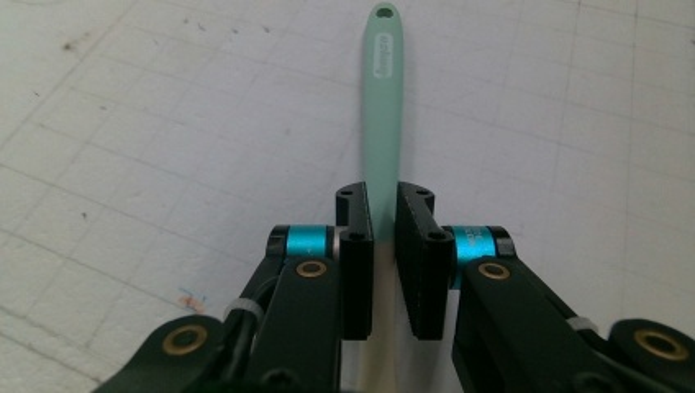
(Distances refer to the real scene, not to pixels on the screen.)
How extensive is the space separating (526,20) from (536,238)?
0.338ft

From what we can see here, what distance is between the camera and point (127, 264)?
0.114 metres

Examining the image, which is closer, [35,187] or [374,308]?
[374,308]

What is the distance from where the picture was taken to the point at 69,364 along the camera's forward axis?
0.102m

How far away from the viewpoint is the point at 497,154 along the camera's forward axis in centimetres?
12.8

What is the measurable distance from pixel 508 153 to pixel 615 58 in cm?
7.0

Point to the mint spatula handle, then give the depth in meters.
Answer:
(381, 123), 0.126 meters

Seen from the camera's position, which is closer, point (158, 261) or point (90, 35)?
point (158, 261)

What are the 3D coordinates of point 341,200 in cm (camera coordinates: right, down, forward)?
(-0.2, 0.1, 9.5)

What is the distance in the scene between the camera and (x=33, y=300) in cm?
11.0

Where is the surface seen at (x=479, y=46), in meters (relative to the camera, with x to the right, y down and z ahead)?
(0.056, -0.064, 0.151)

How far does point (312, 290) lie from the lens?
2.42 inches

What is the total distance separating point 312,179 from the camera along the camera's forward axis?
12.6cm

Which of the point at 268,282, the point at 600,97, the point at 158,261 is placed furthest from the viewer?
the point at 600,97

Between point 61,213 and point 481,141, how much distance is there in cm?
15.1

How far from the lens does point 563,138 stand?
0.130 metres

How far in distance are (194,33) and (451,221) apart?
13.8 centimetres

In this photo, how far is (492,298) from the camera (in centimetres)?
6.1
